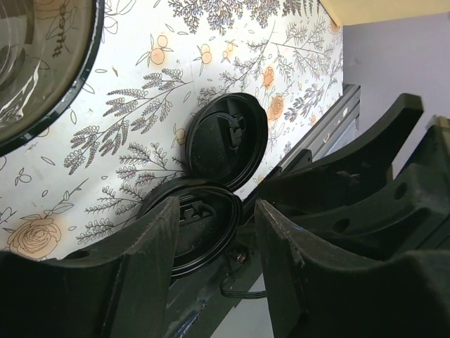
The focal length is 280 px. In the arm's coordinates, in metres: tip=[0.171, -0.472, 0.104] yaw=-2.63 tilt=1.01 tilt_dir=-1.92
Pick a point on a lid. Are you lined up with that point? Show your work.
Lid: at (228, 132)
Spot straight below the gripper: (132, 175)
Offset right in the image ≈ 0.093 m
Offset up in the image ≈ 0.022 m
Image right, in the arm's axes = (cos(yaw), sin(yaw)) = (cos(-2.63), sin(-2.63)) = (-0.872, -0.490)
Image up, in the arm's axes = (-sin(yaw), cos(yaw)) = (0.490, -0.872)
Move = offset right · image right + offset up · image up = 0.093 · (-0.872, -0.490) + 0.022 · (0.490, -0.872) = (-0.070, -0.065) m
Target = tip + move = (0.171, -0.472) + (-0.070, -0.065) = (0.101, -0.537) m
Distance to move = √((-0.070)² + (-0.065)²) = 0.096 m
Lined up (within 0.02 m)? 0.096 ≥ 0.02, so no
